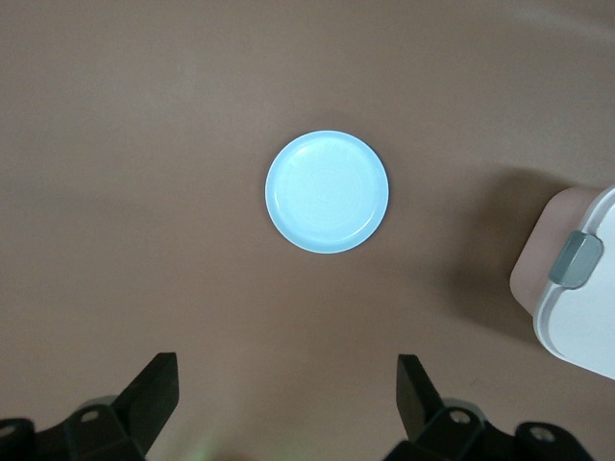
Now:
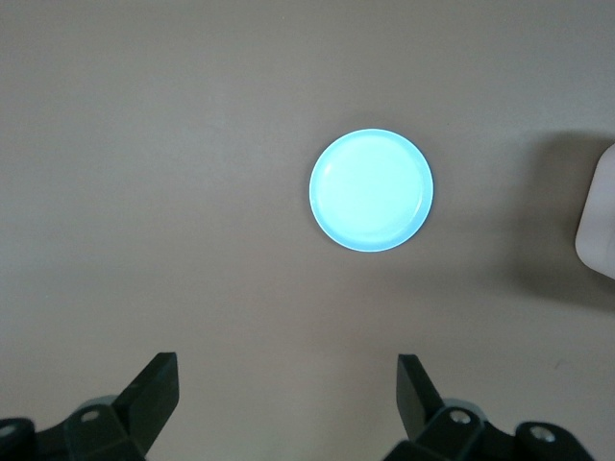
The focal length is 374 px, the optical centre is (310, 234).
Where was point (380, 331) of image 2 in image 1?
[315, 328]
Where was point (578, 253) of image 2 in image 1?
[510, 285]
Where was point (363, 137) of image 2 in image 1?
[330, 139]
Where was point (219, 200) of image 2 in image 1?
[174, 175]
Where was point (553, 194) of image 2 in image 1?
[500, 226]
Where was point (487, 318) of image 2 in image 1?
[418, 331]
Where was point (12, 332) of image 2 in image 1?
out of view
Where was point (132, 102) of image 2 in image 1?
[93, 54]
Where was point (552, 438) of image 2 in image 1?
on the gripper
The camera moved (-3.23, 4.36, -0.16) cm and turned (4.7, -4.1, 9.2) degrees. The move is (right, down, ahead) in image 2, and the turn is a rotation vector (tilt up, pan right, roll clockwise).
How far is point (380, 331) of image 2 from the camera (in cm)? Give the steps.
Match in image 1: (315, 328)
Lens distortion: small
Corrected for the turn = (315, 328) rotated by (-4.7, 4.1, -9.2) degrees = (360, 358)
Disparity in y = 358 - 331 = 27 px
Pixels from centre = 358 - 234 = 124 px
Depth = (focal length × move down - pixels from centre × move ahead) / disparity = (374 × 4.36 - 124 × (-0.16)) / 27 = (1630.64 - (-19.84)) / 27 = 1650.48 / 27 = 61.1 cm
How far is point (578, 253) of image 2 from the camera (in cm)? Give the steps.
Match in image 1: (510, 285)
Lens distortion: small
Corrected for the turn = (510, 285) rotated by (-4.7, 4.1, -9.2) degrees = (557, 283)
Disparity in y = 283 - 253 = 30 px
Pixels from centre = 283 - 234 = 49 px
Depth = (focal length × move down - pixels from centre × move ahead) / disparity = (374 × 4.36 - 49 × (-0.16)) / 30 = (1630.64 - (-7.84)) / 30 = 1638.48 / 30 = 54.6 cm
